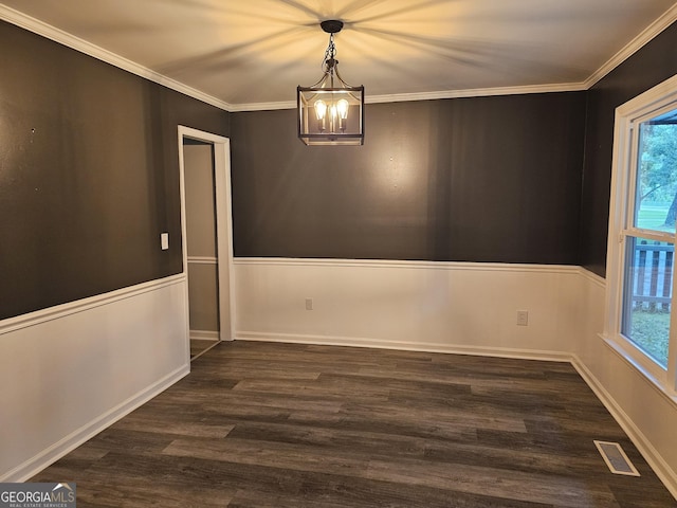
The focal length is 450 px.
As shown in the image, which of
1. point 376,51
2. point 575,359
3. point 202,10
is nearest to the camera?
point 202,10

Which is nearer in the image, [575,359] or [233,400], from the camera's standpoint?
[233,400]

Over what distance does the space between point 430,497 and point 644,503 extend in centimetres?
103

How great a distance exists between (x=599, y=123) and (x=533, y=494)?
9.12ft

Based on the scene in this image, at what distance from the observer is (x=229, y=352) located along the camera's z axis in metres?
4.41

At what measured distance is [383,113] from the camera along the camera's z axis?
14.0ft

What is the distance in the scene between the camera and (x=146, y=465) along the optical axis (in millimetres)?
2520

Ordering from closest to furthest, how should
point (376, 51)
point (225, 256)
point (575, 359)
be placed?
1. point (376, 51)
2. point (575, 359)
3. point (225, 256)

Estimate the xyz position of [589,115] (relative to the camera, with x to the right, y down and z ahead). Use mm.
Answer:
(2115, -1162, 3758)

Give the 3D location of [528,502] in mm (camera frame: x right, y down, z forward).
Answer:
(928, 1212, 2182)

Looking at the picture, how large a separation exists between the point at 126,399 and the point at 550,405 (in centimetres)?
303

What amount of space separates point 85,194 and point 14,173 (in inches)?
18.6

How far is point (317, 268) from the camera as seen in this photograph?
4574 millimetres

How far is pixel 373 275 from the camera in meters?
4.45

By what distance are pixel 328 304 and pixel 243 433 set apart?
6.30ft

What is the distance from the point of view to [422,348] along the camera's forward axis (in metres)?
4.38

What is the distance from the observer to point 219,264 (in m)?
4.73

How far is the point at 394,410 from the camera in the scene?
124 inches

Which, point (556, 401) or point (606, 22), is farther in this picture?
point (556, 401)

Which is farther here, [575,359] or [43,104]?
[575,359]

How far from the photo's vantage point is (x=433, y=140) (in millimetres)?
4168

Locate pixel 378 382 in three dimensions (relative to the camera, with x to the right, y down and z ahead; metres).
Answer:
(0.32, 1.05, 3.63)

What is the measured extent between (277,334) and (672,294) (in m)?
3.47
